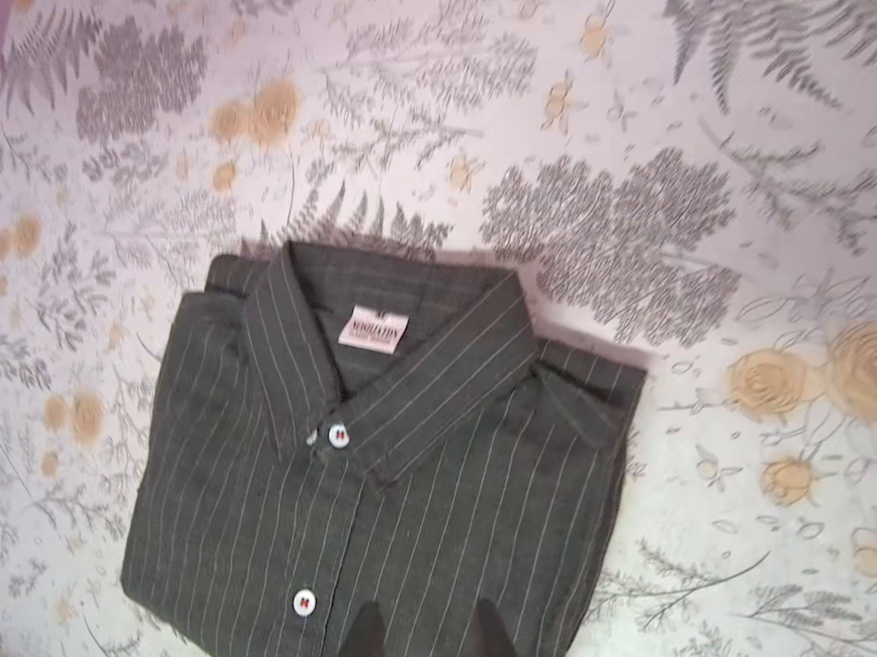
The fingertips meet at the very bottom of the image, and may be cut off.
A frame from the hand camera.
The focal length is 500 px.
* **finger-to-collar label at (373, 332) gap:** 18.6 cm.
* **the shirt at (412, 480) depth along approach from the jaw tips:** 13.5 cm.
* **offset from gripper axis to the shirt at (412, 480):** 0.5 cm to the left, 8.0 cm down.
